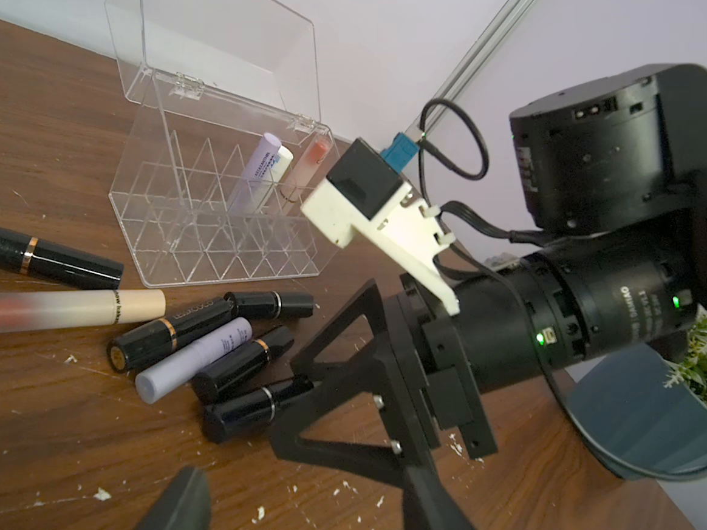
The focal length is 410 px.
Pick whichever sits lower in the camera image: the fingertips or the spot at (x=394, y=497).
The spot at (x=394, y=497) is lower in the camera image.
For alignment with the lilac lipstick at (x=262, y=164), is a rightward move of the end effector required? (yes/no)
No
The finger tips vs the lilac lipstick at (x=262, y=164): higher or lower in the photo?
The finger tips are lower in the photo.
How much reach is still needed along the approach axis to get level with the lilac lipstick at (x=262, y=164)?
Still 293 mm.
